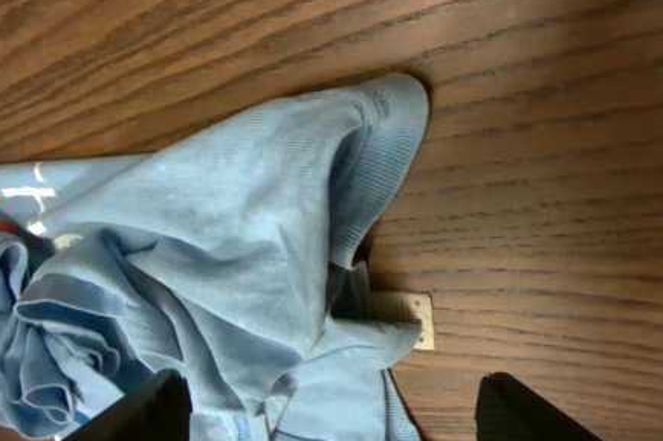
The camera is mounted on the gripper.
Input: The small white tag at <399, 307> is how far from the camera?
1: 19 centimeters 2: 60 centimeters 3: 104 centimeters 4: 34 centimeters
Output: 1
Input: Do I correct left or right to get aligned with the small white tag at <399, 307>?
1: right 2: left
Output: 1
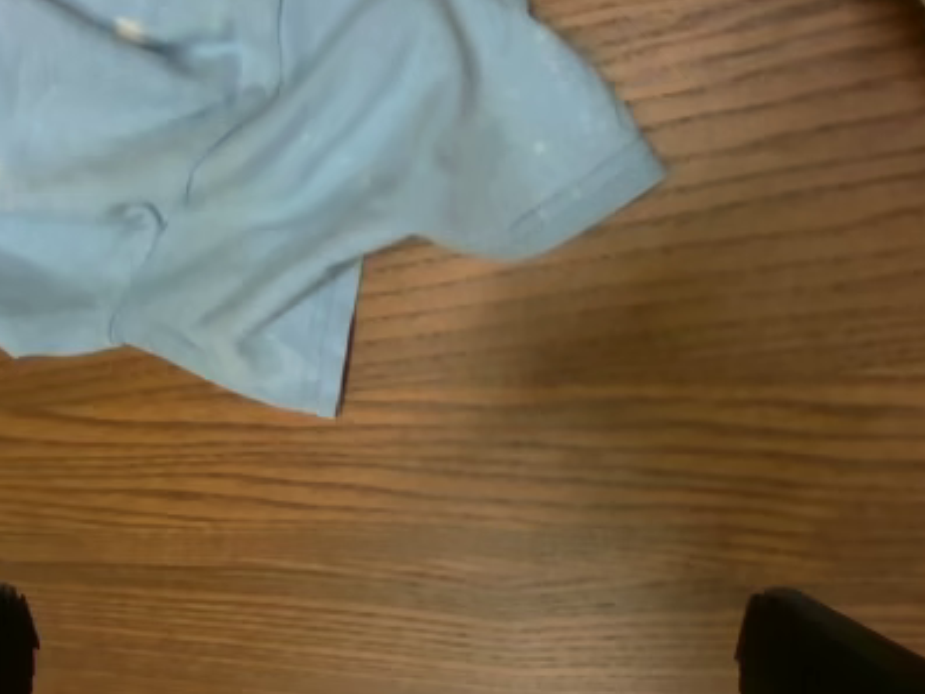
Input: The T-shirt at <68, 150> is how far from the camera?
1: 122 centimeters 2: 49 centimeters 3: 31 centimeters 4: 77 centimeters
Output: 3
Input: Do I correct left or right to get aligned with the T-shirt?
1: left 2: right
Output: 1
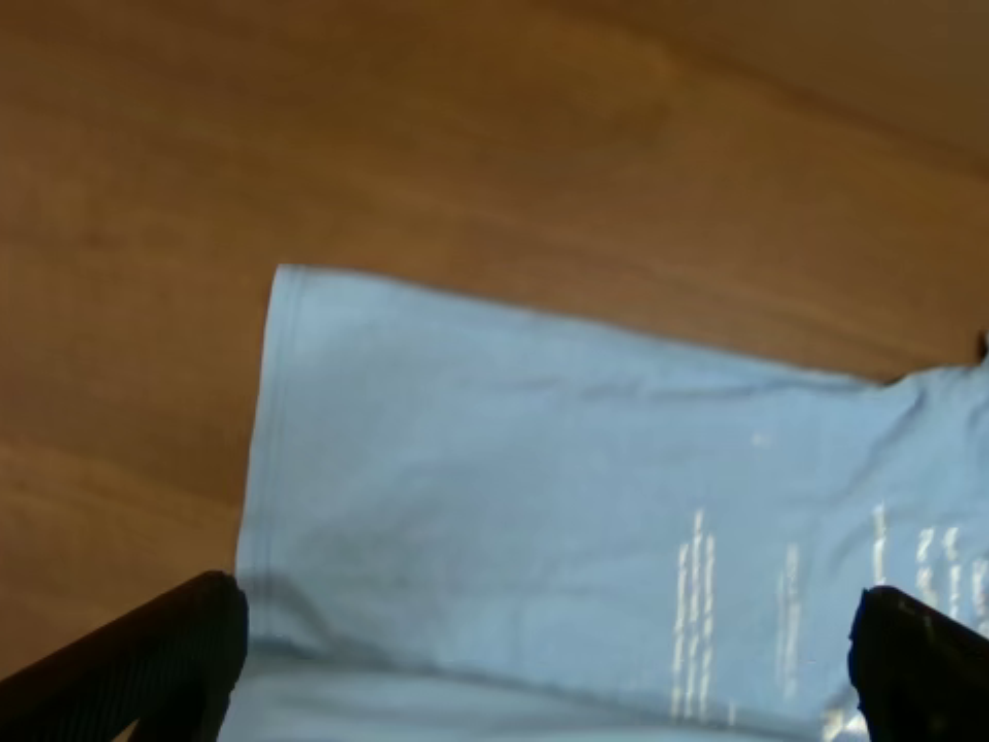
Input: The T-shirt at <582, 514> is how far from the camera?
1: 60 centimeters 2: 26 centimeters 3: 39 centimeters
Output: 3
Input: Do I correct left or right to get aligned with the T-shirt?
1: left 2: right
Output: 2
